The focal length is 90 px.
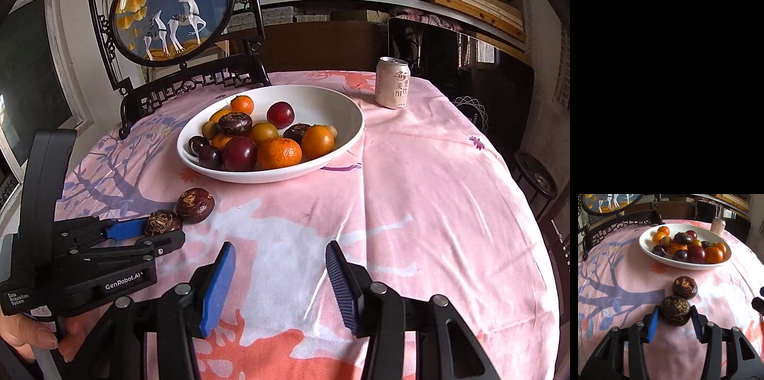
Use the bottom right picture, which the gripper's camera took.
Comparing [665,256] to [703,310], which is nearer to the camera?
[703,310]

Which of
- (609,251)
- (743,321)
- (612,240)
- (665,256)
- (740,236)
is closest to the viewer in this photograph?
(743,321)

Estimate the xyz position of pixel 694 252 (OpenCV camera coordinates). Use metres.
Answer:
(0.043, -0.063, 0.148)

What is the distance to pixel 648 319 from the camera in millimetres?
88

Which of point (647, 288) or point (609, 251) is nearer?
point (647, 288)

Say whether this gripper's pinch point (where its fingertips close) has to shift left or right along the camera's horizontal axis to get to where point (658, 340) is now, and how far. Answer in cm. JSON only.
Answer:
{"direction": "left", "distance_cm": 2.3}

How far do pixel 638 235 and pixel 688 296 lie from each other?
29.1 cm

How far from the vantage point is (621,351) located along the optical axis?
0.052 m

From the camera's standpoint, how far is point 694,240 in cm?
17.8

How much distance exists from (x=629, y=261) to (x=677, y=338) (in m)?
0.180

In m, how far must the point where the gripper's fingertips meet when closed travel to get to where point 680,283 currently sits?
0.038

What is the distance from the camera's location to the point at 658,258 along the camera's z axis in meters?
0.145

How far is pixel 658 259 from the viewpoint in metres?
0.148

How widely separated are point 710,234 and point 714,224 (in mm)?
112

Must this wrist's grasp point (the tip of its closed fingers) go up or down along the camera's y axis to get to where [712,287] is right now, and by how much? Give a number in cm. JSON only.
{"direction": "up", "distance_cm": 3.0}

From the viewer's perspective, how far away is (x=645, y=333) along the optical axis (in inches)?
2.75

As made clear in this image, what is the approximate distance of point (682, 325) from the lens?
4.25 inches

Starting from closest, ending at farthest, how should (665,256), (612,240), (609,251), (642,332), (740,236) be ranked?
(642,332), (665,256), (609,251), (612,240), (740,236)

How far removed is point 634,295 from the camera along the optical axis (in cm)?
13.8

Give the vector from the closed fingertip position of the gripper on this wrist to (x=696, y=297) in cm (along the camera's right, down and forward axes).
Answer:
(3.7, -1.5, 1.0)

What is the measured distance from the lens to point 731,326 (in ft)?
0.359

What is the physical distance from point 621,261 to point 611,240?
0.201 metres

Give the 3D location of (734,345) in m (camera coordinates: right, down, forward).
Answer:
(0.051, 0.049, 0.046)

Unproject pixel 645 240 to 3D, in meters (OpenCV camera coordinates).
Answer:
(-0.070, -0.127, 0.210)

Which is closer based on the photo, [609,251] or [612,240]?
[609,251]

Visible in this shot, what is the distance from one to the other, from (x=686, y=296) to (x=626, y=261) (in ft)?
0.513

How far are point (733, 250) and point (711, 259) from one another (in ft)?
0.614
